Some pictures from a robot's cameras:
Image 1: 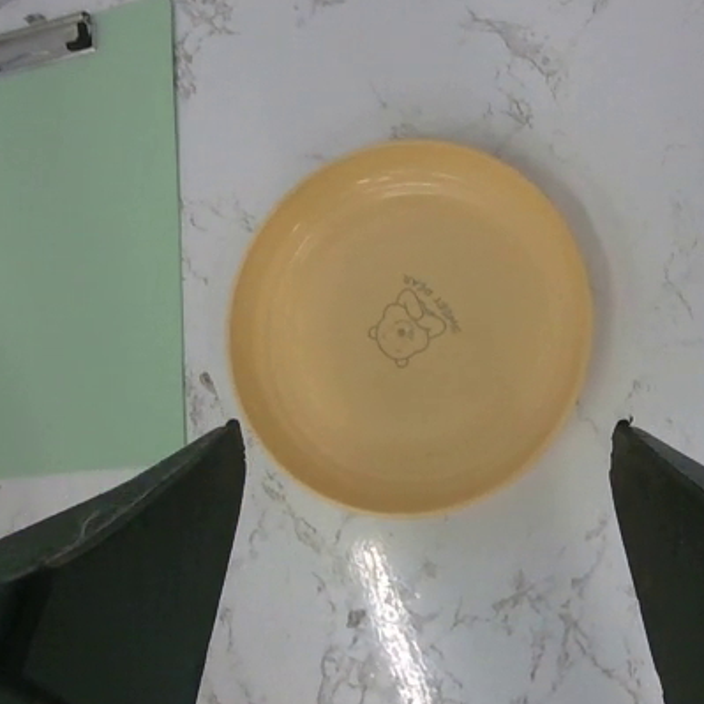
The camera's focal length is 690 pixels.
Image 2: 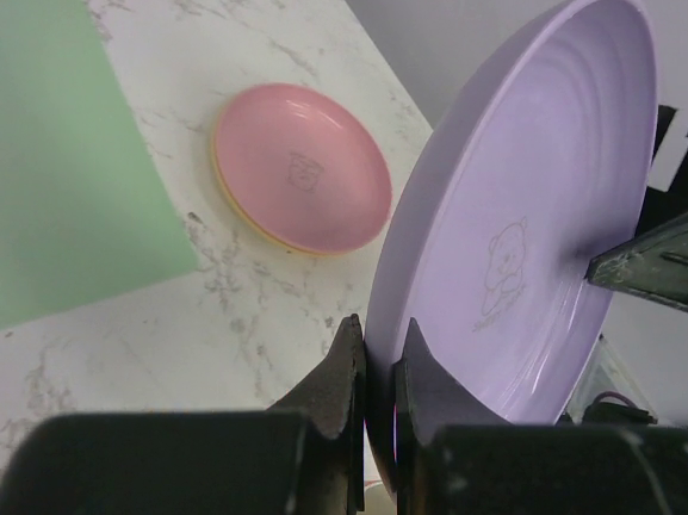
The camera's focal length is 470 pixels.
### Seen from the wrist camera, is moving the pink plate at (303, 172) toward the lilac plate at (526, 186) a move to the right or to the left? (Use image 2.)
right

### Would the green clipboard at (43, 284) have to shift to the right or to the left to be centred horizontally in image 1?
right

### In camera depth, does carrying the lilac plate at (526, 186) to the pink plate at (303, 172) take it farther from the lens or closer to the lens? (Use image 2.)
farther

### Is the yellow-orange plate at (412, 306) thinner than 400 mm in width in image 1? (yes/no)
yes

